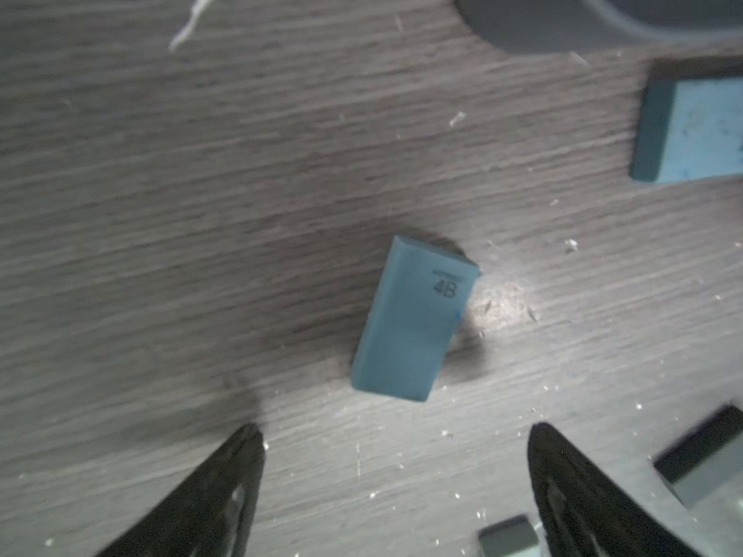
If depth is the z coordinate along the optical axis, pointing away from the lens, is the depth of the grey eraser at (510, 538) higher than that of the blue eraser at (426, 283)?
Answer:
yes
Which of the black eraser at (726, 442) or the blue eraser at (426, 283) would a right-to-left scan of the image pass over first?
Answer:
the black eraser
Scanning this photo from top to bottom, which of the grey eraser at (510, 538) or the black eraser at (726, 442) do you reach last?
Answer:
the grey eraser
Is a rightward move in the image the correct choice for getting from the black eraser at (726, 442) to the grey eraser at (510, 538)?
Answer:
no
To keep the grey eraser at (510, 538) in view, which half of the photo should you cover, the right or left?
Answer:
left
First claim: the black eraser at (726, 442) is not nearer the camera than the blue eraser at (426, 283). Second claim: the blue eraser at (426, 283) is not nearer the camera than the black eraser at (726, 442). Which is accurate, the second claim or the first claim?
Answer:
the first claim
